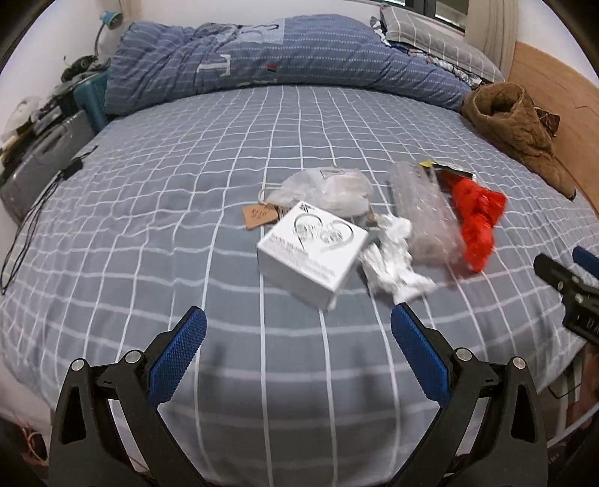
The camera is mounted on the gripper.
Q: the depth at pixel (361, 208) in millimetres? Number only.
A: 207
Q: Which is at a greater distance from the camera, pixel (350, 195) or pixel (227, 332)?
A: pixel (350, 195)
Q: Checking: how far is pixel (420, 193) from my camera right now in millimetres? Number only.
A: 215
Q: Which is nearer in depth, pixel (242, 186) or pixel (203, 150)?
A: pixel (242, 186)
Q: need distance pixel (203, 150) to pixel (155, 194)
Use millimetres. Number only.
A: 128
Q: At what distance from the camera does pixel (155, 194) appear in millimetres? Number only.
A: 275
